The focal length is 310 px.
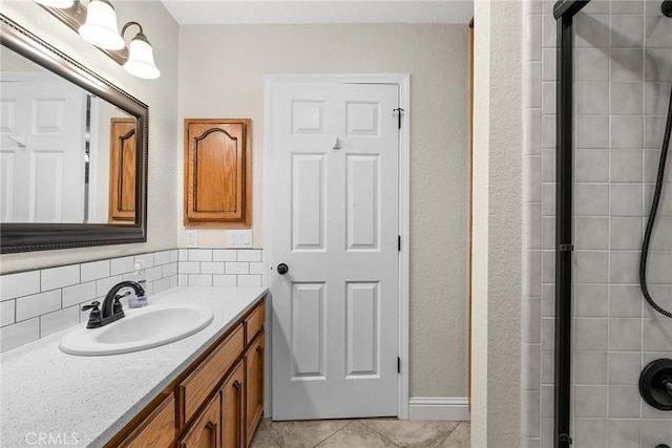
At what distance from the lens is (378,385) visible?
6.52 ft

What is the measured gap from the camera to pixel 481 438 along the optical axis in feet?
3.43

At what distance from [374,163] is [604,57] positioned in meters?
1.17

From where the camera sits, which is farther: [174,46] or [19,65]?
[174,46]

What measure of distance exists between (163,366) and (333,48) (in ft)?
6.35

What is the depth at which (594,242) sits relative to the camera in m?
0.99

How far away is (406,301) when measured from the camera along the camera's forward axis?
1968 mm

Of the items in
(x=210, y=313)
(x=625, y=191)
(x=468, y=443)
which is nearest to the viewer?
(x=625, y=191)

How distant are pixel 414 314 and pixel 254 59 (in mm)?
1910

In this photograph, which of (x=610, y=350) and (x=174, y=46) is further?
(x=174, y=46)

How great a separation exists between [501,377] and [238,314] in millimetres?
1049

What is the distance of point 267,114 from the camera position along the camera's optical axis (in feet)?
6.47

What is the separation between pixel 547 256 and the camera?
986 millimetres

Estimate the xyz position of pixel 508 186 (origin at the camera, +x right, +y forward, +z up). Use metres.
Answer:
(0.55, 1.00, 0.12)

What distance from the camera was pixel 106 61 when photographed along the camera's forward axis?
4.63ft

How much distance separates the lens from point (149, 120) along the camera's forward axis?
1.73 meters

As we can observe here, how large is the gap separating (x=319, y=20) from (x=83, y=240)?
1.77m

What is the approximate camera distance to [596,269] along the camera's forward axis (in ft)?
3.26

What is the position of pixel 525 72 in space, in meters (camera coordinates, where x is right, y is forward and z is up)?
(0.60, 0.99, 0.48)

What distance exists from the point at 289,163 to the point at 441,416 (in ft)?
6.07

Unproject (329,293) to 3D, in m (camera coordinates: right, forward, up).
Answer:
(-0.04, 1.98, -0.44)

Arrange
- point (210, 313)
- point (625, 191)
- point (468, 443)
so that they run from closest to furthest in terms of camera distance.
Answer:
1. point (625, 191)
2. point (210, 313)
3. point (468, 443)

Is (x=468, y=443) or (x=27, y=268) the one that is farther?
(x=468, y=443)
